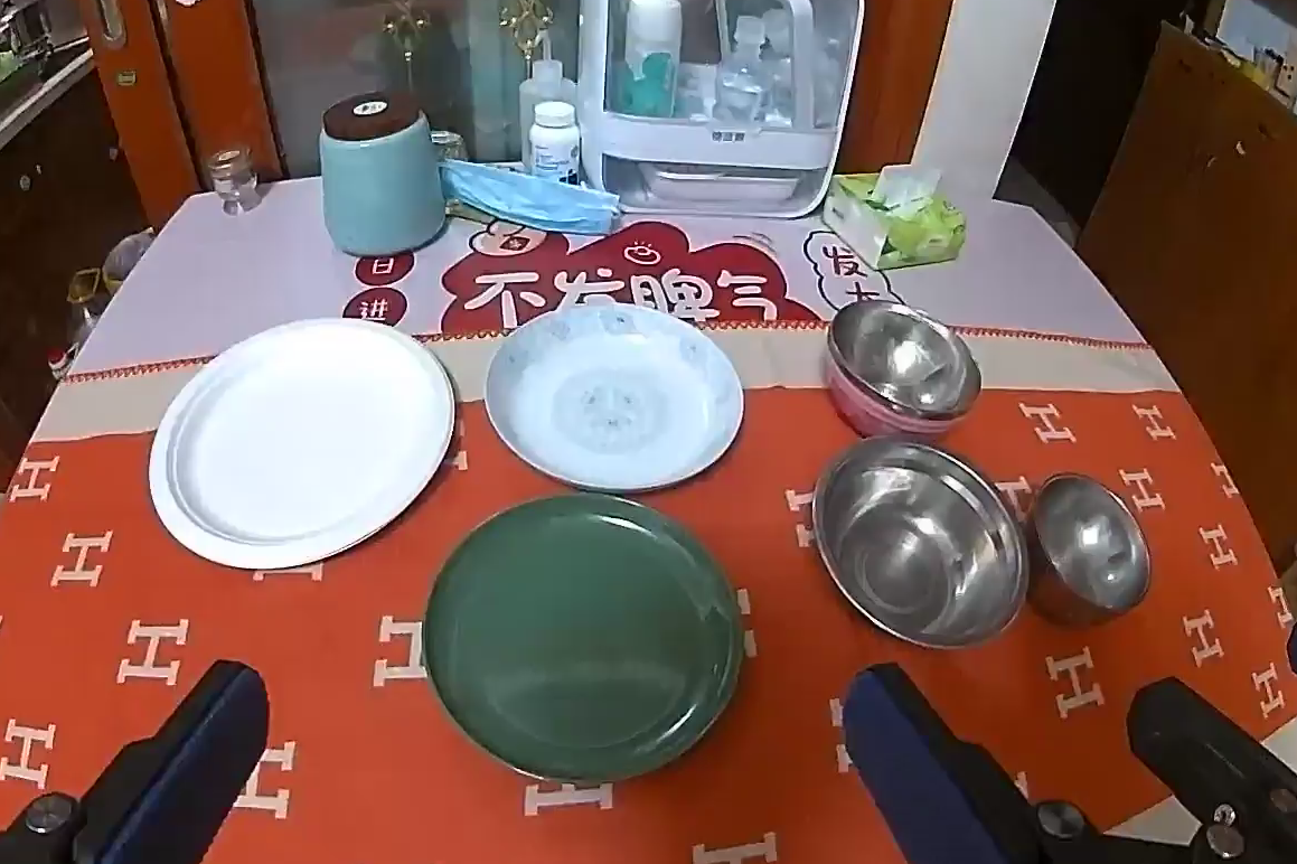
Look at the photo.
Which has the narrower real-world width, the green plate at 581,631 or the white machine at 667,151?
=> the green plate
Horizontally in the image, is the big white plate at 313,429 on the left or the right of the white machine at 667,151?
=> left
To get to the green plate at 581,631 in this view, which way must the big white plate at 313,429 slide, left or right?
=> right
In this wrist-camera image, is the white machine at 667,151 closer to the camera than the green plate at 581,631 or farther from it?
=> farther
